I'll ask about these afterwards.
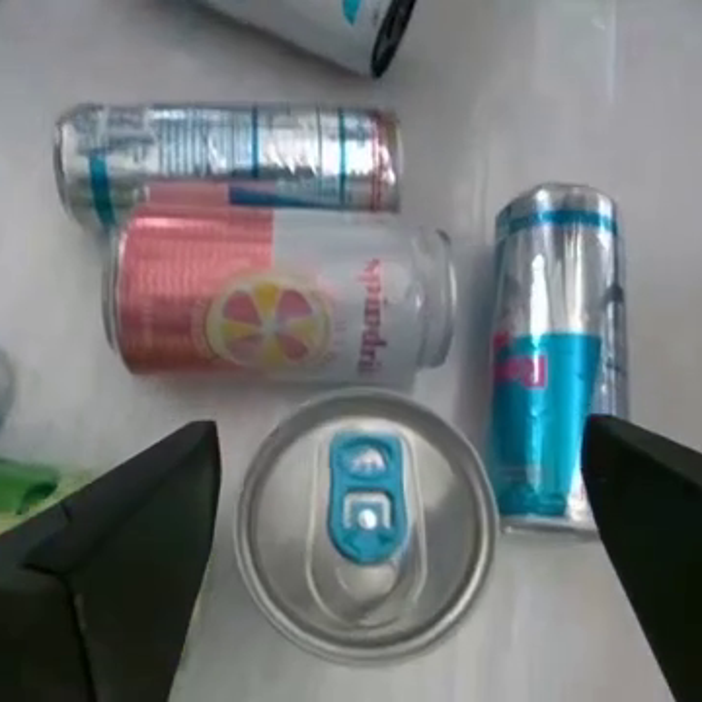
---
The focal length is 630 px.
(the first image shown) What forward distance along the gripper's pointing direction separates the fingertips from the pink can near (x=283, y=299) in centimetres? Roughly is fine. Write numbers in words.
eleven centimetres

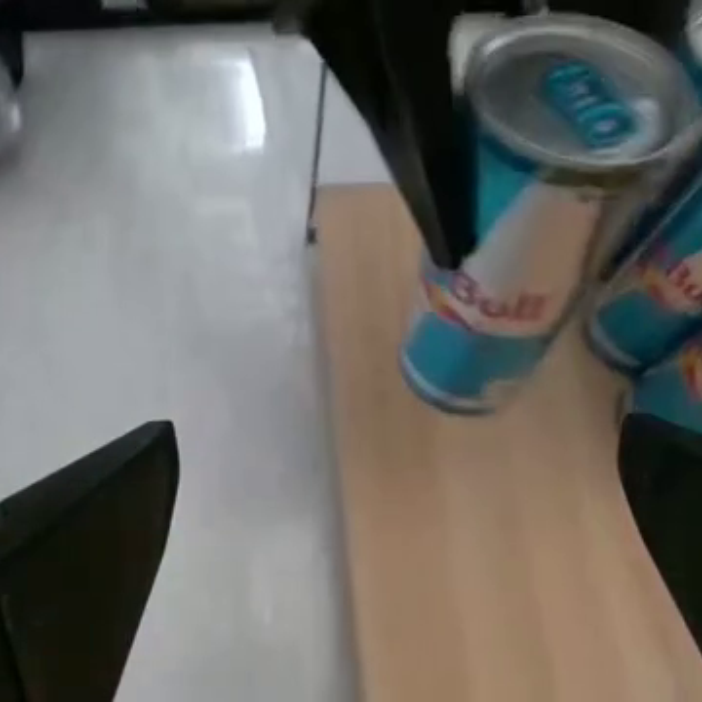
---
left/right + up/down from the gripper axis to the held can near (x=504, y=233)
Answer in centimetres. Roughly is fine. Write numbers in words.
right: three centimetres / up: three centimetres

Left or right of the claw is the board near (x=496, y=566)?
right

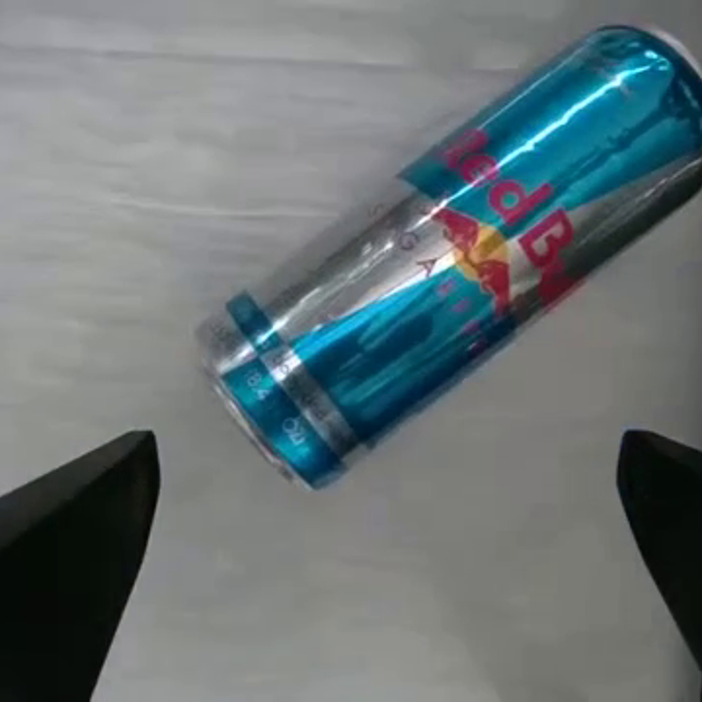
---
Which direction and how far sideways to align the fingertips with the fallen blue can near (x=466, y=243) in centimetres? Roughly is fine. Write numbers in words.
right: two centimetres

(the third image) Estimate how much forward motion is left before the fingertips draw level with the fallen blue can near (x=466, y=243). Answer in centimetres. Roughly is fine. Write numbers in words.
five centimetres

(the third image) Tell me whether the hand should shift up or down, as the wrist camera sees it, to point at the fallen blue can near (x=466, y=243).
up

